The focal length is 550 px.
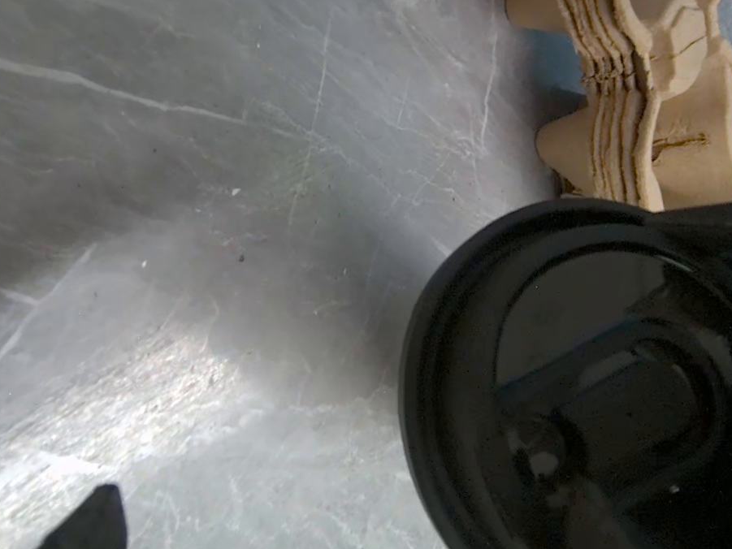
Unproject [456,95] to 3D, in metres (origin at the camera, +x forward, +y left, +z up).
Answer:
(0.239, -0.040, 0.076)

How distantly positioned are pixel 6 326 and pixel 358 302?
119 mm

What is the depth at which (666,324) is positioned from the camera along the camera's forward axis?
11.7cm

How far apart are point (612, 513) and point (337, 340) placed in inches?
5.32

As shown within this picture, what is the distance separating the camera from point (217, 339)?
0.184m

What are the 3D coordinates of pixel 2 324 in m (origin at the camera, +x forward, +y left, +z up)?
(0.144, 0.097, -0.012)

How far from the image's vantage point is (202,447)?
0.187 m

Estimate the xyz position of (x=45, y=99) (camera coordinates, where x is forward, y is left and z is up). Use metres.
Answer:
(0.141, 0.087, 0.045)

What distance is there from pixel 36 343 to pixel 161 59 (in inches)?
3.28

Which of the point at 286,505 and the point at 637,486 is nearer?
the point at 637,486

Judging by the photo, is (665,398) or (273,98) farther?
(273,98)

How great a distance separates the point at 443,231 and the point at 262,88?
104 mm

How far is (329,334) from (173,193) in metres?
0.079

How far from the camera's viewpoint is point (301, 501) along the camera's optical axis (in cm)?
21.7

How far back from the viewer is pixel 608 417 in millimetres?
113

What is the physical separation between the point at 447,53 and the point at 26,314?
0.600 feet

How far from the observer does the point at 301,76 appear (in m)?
0.189

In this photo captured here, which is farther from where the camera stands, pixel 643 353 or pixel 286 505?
pixel 286 505

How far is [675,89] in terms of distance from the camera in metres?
0.235

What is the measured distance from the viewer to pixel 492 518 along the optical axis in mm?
111

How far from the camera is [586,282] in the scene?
0.118 meters

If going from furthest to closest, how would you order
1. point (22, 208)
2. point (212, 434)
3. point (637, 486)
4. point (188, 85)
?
point (212, 434), point (188, 85), point (22, 208), point (637, 486)

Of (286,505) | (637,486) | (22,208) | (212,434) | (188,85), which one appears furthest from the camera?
(286,505)
